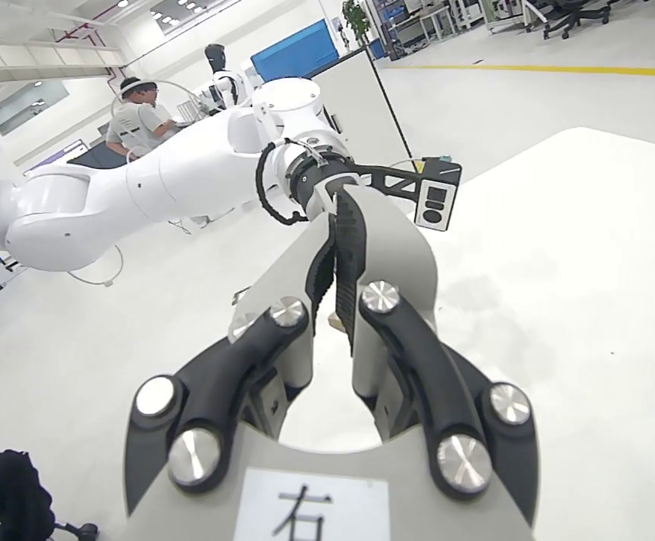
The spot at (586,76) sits 2.37 m from the camera.
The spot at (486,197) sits 0.52 m from the camera.
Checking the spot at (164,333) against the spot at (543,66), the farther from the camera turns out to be the spot at (543,66).
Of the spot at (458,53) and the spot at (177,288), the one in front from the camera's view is the spot at (177,288).
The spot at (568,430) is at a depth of 0.27 m.
